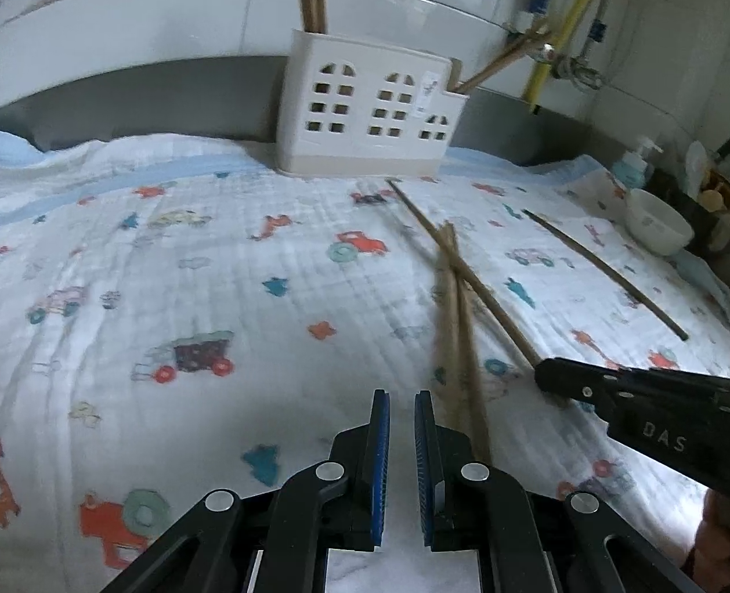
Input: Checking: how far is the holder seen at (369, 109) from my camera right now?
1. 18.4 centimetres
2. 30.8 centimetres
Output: 2
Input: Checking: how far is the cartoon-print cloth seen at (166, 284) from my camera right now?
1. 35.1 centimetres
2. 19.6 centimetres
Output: 2
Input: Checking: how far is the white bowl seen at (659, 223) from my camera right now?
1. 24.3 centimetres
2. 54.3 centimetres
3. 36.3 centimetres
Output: 3
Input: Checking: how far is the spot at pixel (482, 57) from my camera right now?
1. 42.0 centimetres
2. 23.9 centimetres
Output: 1
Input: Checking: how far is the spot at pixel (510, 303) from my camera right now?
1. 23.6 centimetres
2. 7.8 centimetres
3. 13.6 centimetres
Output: 1
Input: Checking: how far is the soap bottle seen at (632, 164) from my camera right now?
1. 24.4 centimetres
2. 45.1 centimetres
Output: 2
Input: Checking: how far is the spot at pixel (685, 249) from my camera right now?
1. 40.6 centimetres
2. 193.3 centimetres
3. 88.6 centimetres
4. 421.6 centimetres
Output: 1
